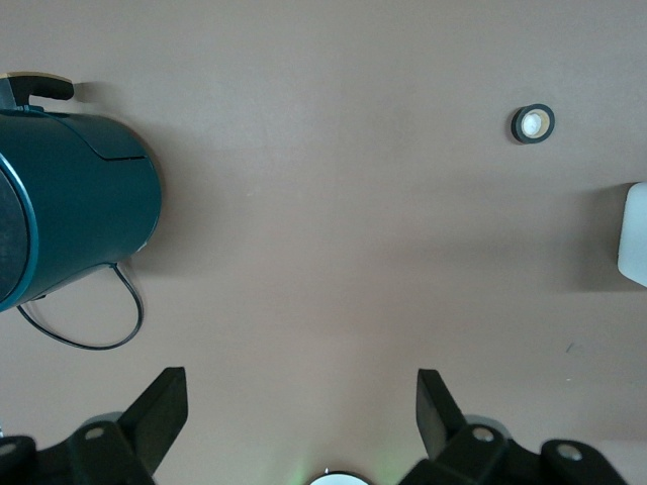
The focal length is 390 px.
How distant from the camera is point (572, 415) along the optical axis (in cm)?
66.0

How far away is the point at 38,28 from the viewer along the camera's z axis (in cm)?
57.0

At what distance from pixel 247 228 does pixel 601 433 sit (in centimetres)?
69.1

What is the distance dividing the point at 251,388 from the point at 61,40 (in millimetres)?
623

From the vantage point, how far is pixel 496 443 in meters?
0.101

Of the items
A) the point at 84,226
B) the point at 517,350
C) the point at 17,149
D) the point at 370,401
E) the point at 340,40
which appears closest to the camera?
the point at 17,149

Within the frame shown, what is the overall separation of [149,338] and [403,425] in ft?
1.555

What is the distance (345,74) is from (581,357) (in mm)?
582

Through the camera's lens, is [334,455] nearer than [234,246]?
No

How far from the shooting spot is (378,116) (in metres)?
0.565

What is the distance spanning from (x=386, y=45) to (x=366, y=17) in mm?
46

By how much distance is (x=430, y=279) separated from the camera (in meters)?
0.619

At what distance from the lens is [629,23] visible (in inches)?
20.26

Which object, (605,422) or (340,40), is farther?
(605,422)

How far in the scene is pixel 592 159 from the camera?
558mm

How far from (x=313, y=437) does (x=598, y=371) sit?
0.496 meters

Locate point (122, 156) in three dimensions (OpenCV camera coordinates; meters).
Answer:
(-0.281, -0.125, 0.536)

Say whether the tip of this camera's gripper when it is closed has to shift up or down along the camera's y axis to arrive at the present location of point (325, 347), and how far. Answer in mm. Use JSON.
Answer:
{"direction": "down", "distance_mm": 107}

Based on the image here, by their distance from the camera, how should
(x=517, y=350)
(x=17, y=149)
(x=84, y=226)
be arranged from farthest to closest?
1. (x=517, y=350)
2. (x=84, y=226)
3. (x=17, y=149)

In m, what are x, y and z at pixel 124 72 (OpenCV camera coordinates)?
(-0.299, -0.259, 0.576)

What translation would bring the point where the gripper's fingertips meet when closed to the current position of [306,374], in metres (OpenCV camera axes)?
(-0.024, 0.158, 0.513)

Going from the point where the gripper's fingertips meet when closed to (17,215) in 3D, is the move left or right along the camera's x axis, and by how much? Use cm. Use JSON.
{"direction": "left", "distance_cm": 29.3}

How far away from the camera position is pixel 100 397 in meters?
0.723

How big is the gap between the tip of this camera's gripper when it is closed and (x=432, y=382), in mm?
57

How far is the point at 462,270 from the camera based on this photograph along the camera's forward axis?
61.2 centimetres

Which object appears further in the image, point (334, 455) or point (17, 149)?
point (334, 455)

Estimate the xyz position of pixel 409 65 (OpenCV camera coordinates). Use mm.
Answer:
(117, -254, 546)
